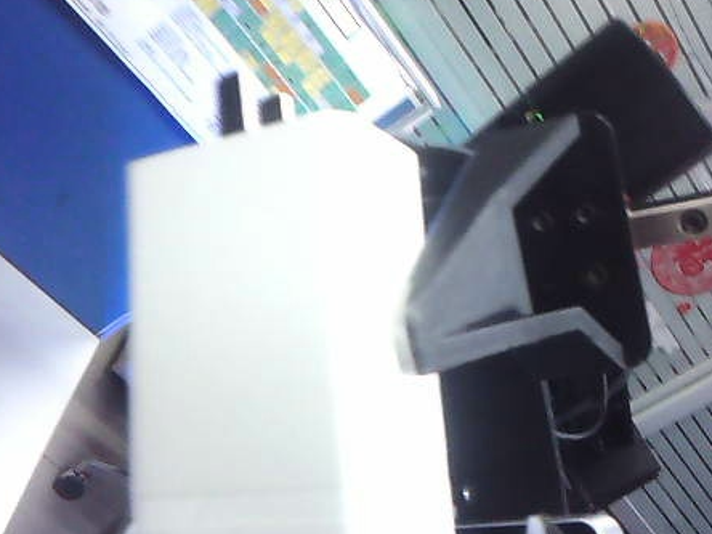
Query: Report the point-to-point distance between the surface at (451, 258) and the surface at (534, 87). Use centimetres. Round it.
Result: 17 cm.
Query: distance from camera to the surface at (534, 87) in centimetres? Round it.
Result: 26 cm.
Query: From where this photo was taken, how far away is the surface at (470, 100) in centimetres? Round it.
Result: 199 cm.
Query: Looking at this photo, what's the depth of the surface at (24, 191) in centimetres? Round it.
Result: 74 cm.
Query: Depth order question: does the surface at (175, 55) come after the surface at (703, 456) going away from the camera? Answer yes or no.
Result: No.
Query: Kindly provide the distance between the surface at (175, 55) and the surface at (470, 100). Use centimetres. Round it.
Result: 143 cm.
